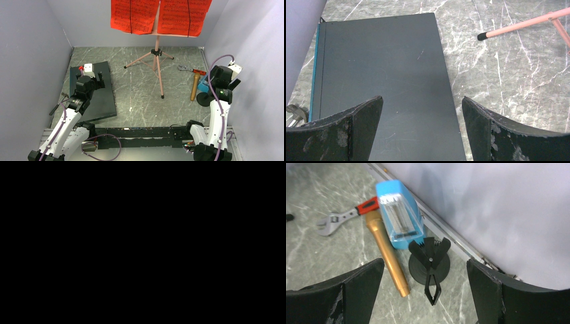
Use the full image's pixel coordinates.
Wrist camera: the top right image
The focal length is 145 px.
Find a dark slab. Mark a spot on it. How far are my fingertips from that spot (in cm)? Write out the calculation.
Where the fingertips would meet: at (421, 98), depth ≈ 14.9 cm
Dark slab: at (379, 67), depth ≈ 32.1 cm
Ahead = object depth − fingertip depth = 32.1 − 14.9 = 17.2 cm
Right of the fingertips ≈ -10.0 cm
Down from the fingertips ≈ -4.9 cm
Total distance = √(ahead² + right² + down²) = √(17.2² + (-10.0)² + (-4.9)²) = 20.5 cm
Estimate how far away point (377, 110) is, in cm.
13.3
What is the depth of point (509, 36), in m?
0.421
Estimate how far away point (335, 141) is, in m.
0.074
